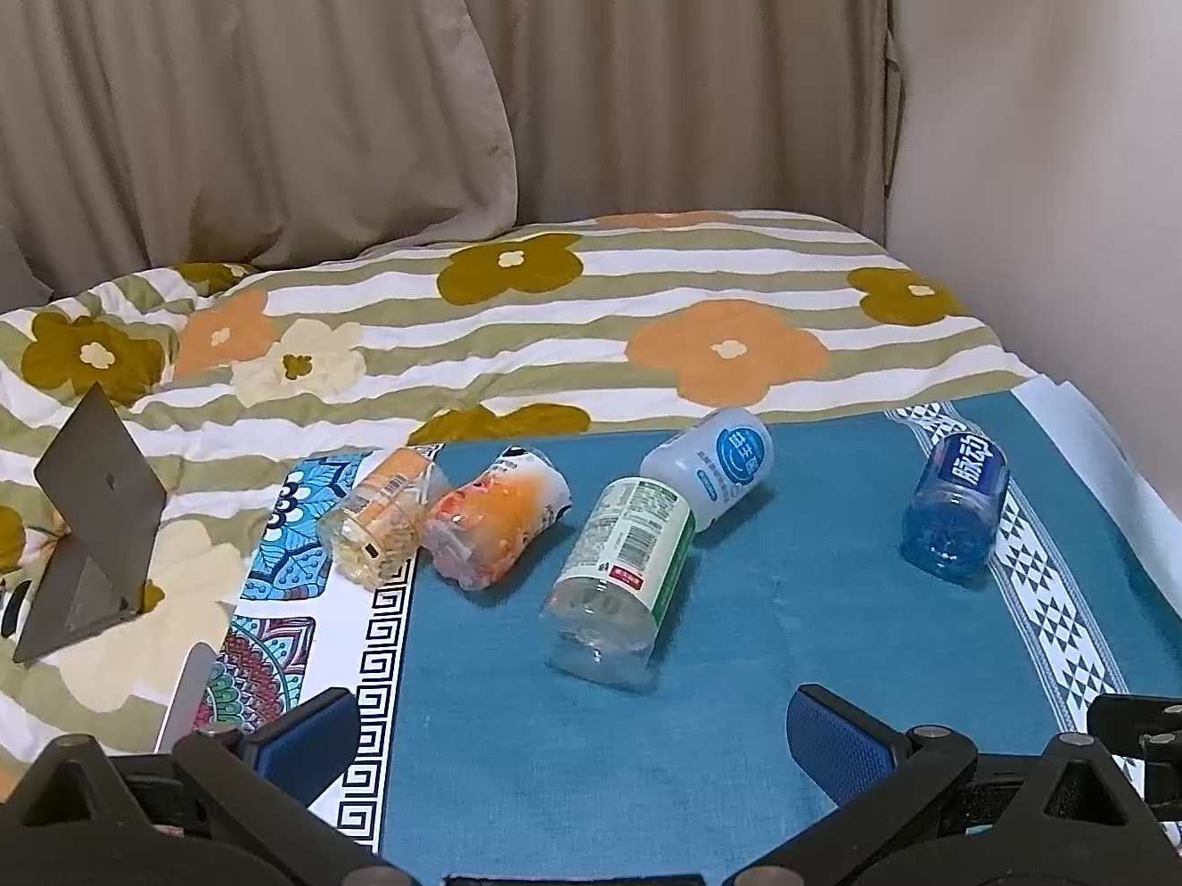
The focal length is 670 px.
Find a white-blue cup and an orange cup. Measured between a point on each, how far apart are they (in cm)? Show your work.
White-blue cup: at (711, 463), depth ≈ 40.0 cm
Orange cup: at (494, 516), depth ≈ 39.0 cm
Difference in the image plane ≈ 13.5 cm
Depth difference = 40.0 - 39.0 = 1.0 cm
Total distance = √(difference in the image plane² + depth difference²) = √(13.5² + 1.0²) = 13.5 cm
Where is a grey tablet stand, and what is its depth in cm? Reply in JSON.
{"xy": [92, 516], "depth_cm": 61.3}
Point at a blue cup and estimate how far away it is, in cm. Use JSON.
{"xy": [954, 499], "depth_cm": 35.7}
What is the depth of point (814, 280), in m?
1.05
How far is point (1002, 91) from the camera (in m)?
0.78
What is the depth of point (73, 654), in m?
0.61
